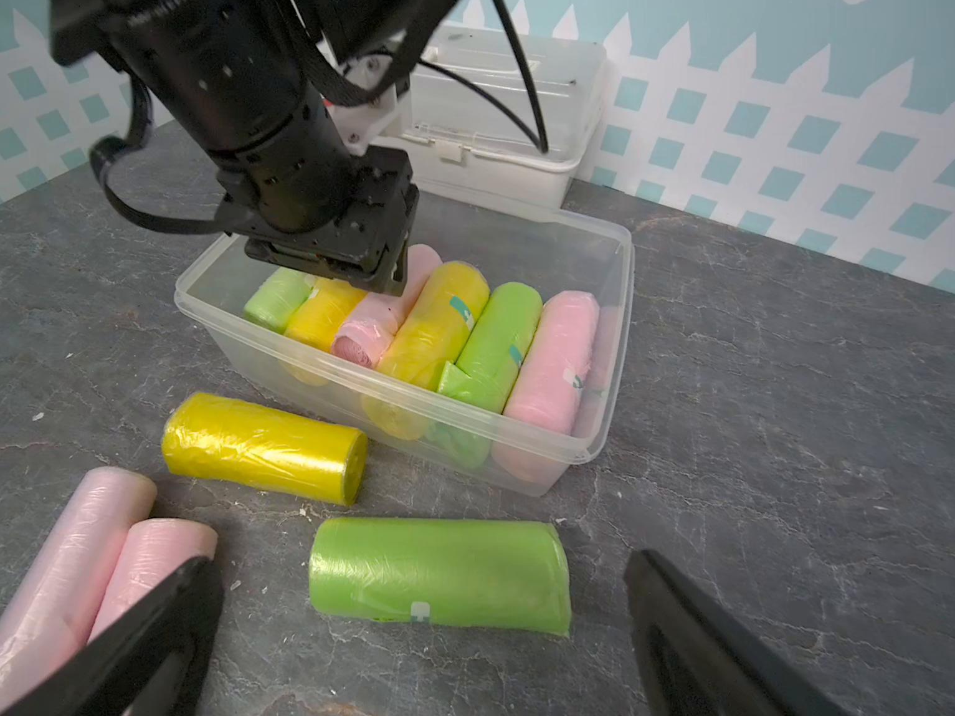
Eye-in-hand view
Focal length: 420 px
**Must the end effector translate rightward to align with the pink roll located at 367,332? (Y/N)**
N.

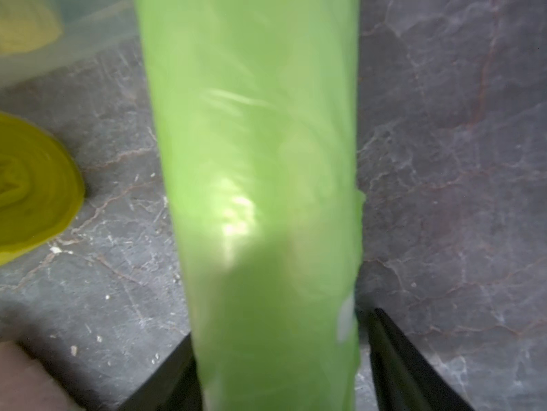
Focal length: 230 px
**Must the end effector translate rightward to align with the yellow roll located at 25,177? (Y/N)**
N.

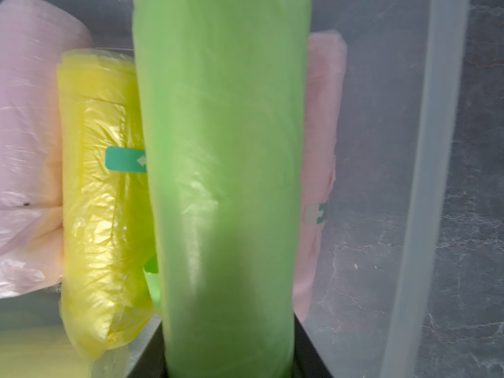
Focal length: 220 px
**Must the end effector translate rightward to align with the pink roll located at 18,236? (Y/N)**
N.

